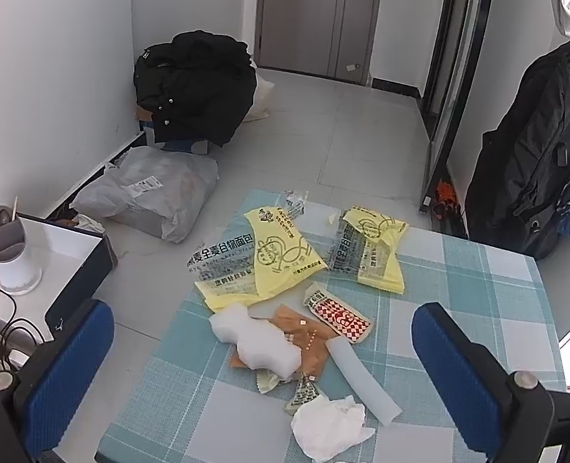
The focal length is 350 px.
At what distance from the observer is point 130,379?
66.4 centimetres

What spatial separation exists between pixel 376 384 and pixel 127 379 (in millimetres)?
591

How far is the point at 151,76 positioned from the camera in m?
1.05

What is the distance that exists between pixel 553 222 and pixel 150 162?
43.24 inches

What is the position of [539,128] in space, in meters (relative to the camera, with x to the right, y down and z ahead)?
(0.430, -0.161, 0.459)

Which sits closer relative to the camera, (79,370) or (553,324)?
(79,370)

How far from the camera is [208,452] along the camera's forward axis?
236mm

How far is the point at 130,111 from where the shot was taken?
1.19m

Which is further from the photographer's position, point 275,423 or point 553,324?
point 553,324

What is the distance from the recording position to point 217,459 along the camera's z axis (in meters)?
0.23

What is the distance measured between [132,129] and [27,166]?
0.53m

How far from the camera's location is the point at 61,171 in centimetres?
91.7

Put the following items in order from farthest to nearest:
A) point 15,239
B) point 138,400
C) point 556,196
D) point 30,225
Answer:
point 30,225 → point 15,239 → point 556,196 → point 138,400

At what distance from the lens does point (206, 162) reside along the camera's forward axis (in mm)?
1174

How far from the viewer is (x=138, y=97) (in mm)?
1027

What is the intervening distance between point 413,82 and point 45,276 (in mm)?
2487

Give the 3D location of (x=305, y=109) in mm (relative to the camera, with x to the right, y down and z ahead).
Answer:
(116, -665, 1863)
